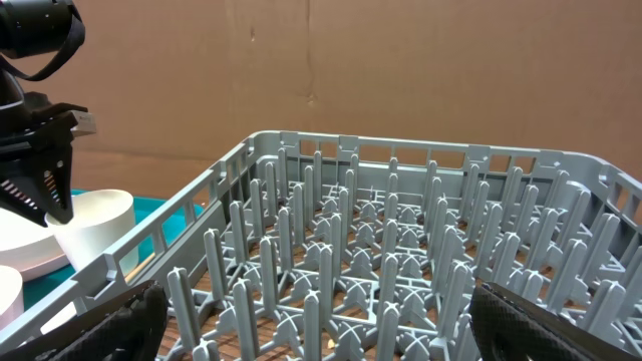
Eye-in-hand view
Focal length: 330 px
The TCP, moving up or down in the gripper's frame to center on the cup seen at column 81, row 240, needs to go 11.3cm down.
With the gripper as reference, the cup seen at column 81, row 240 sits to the left.
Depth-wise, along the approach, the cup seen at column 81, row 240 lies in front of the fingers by 18.7cm.
